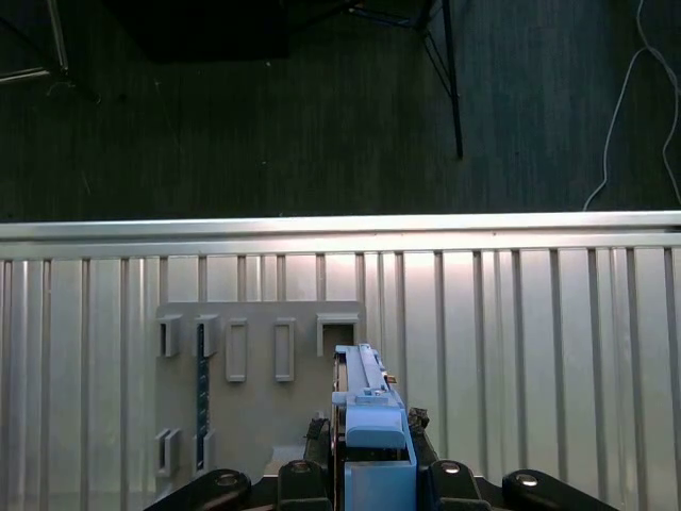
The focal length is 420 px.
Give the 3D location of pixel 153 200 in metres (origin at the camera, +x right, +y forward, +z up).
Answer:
(-0.561, 1.257, 0.179)

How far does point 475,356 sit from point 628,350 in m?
0.157

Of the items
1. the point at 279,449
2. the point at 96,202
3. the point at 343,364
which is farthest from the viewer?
the point at 96,202

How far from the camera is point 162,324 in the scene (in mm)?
393

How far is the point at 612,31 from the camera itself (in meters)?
1.315

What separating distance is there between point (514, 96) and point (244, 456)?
4.237 ft

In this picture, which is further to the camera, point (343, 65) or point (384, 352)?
point (343, 65)

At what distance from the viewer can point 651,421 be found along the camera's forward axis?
1.374ft

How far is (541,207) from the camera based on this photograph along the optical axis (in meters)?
1.272

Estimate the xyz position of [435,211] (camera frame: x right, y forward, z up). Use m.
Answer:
(0.285, 1.263, 0.147)

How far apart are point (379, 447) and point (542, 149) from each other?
1.366 meters

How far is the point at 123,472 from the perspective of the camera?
0.411 meters

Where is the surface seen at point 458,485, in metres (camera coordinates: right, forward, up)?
(0.028, 0.101, -0.055)

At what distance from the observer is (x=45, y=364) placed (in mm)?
416

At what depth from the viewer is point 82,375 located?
1.362 ft

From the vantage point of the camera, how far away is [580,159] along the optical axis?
128.3 centimetres

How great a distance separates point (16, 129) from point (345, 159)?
1.007 meters

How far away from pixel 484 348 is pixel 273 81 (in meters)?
1.119

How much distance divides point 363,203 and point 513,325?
875 mm

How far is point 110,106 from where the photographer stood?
127.2 centimetres

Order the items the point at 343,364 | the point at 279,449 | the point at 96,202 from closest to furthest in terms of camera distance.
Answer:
1. the point at 343,364
2. the point at 279,449
3. the point at 96,202

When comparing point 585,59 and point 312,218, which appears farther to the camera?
point 585,59

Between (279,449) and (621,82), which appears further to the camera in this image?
(621,82)
